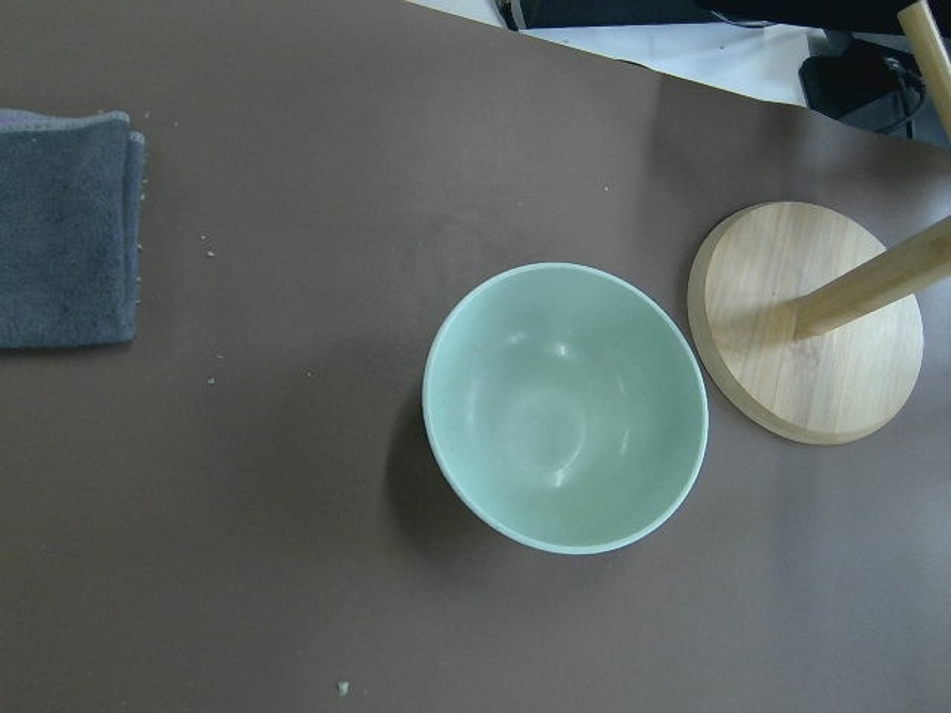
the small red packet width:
not in frame
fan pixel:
not found
